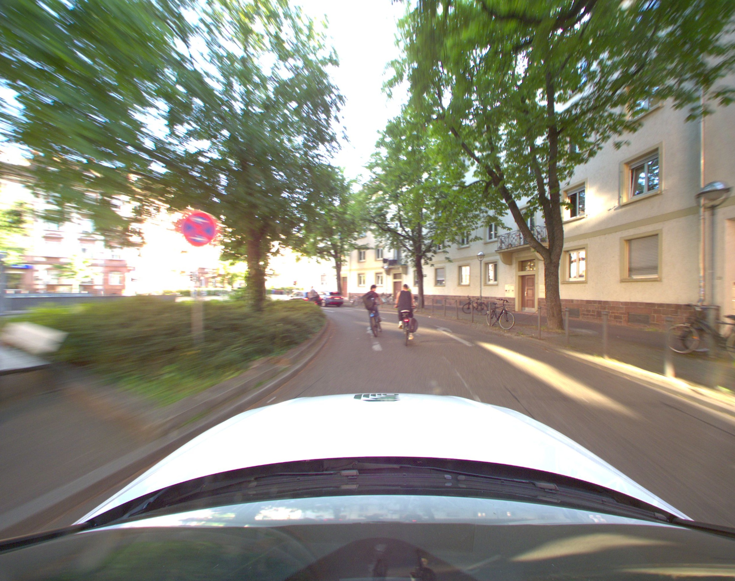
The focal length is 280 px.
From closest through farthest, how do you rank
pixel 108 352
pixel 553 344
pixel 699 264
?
1. pixel 108 352
2. pixel 553 344
3. pixel 699 264

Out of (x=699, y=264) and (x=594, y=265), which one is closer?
(x=699, y=264)

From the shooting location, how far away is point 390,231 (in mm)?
20450

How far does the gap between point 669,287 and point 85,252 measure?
63292 mm

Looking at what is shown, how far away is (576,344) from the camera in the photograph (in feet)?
24.7

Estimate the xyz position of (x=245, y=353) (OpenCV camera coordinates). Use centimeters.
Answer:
(-239, 118, 515)

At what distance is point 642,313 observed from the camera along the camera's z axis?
33.4 feet

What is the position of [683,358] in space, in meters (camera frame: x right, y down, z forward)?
(6.72, 1.48, 5.94)

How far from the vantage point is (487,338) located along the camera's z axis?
28.6ft

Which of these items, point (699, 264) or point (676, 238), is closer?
point (699, 264)

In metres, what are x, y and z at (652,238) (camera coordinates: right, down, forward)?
(10.18, -1.80, 10.02)

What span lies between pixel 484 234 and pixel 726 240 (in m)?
12.7

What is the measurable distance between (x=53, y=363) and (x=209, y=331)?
1.86 metres

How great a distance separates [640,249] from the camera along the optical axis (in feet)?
34.3

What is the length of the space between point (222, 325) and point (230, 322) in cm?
18

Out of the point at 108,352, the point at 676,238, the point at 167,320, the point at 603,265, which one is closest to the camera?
the point at 108,352

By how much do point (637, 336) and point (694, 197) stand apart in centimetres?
424

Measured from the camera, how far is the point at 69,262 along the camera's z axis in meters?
38.6

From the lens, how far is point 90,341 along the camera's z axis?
4.49 meters

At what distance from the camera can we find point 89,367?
4.59 m

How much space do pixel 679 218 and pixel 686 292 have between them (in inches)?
94.2

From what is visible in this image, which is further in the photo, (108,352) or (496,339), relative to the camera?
(496,339)

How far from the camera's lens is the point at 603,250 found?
466 inches
